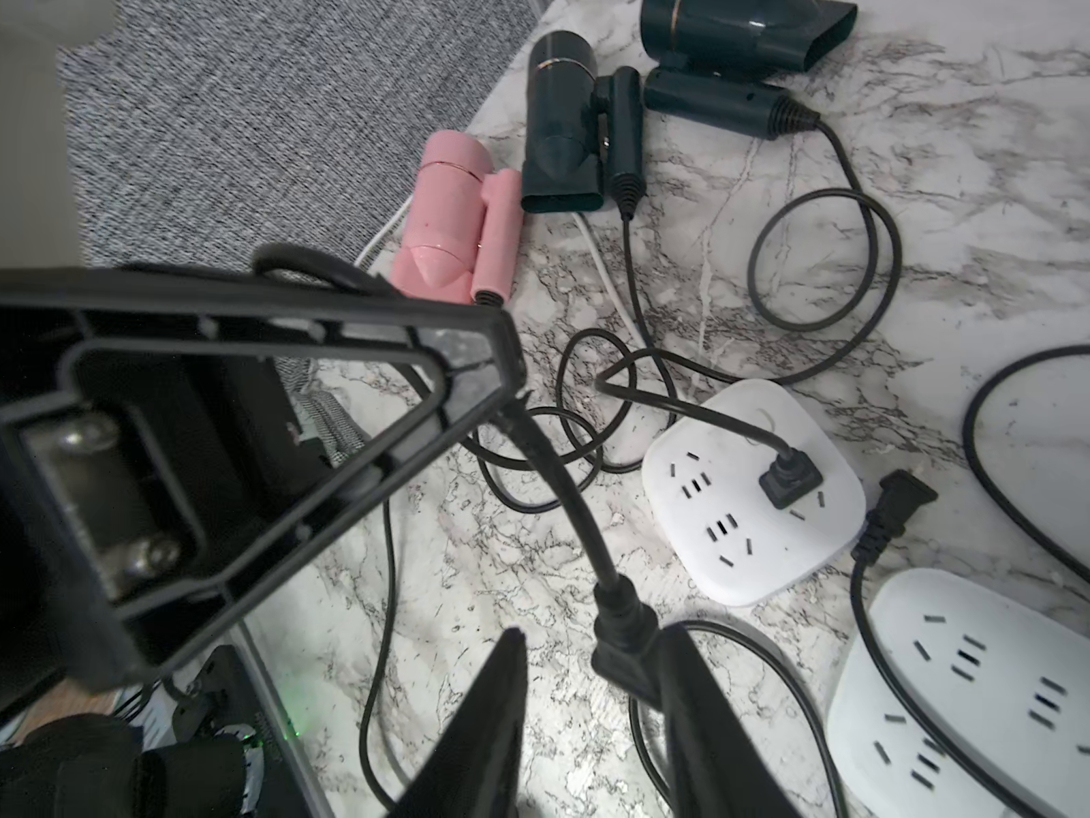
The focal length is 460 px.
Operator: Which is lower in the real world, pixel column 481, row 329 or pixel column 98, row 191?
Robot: pixel column 98, row 191
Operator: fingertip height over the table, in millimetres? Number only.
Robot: 188
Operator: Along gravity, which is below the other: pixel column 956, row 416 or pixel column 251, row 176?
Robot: pixel column 956, row 416
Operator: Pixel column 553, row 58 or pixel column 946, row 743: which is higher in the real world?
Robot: pixel column 553, row 58
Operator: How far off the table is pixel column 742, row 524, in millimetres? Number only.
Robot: 30
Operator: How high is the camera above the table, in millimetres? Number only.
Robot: 287
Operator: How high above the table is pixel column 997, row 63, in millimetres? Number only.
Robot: 0
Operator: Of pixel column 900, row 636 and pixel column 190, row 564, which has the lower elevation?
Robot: pixel column 900, row 636
